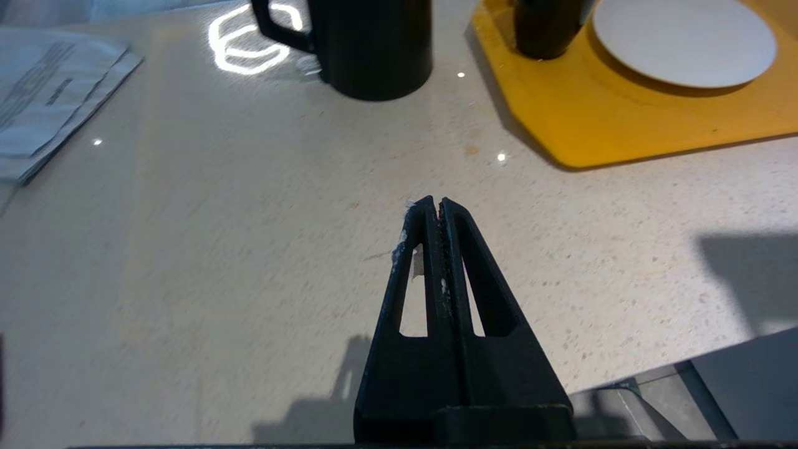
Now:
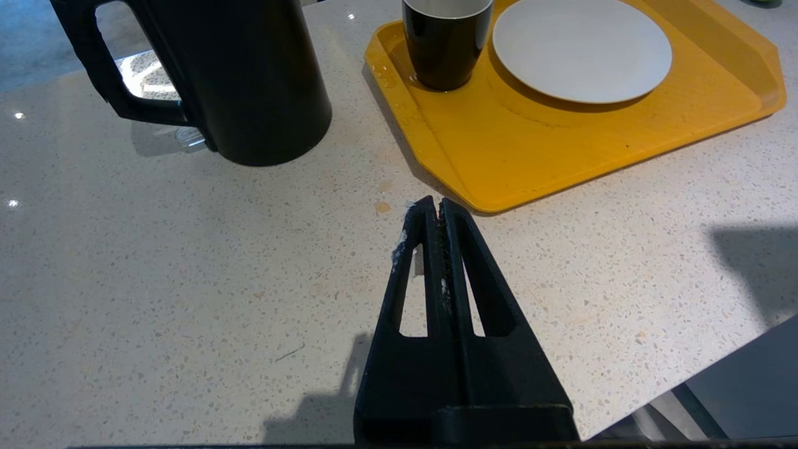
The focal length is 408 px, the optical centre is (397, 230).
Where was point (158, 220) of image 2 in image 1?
[272, 133]
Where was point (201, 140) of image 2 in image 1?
[317, 70]
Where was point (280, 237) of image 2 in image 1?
[377, 162]
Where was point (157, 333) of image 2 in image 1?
[265, 222]
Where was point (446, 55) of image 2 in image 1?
[551, 22]
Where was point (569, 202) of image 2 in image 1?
[649, 171]
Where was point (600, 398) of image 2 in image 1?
[657, 340]
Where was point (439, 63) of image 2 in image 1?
[542, 29]
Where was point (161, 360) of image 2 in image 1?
[267, 244]
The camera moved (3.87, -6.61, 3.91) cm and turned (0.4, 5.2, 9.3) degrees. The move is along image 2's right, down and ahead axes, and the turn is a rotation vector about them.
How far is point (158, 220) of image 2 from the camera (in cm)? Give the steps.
Match in image 1: (272, 133)
Lens distortion: small
Without the rotation = (272, 133) rotated by (-0.4, -5.2, -9.3) degrees = (216, 158)
Disparity in y = 158 - 220 = -62 px
Pixels from centre = 158 - 230 = -72 px
Depth = (focal length · move down - pixels from centre · move ahead) / disparity = (408 · (-6.61) - (-72) · 3.91) / (-62) = (-2696.88 - (-281.52)) / (-62) = -2415.36 / (-62) = 39.0 cm
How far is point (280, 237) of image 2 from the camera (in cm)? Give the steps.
Match in image 1: (377, 162)
Lens distortion: small
Without the rotation = (377, 162) rotated by (-0.4, -5.2, -9.3) degrees = (329, 171)
Disparity in y = 171 - 237 = -66 px
Pixels from centre = 171 - 230 = -59 px
Depth = (focal length · move down - pixels from centre · move ahead) / disparity = (408 · (-6.61) - (-59) · 3.91) / (-66) = (-2696.88 - (-230.69)) / (-66) = -2466.19 / (-66) = 37.4 cm
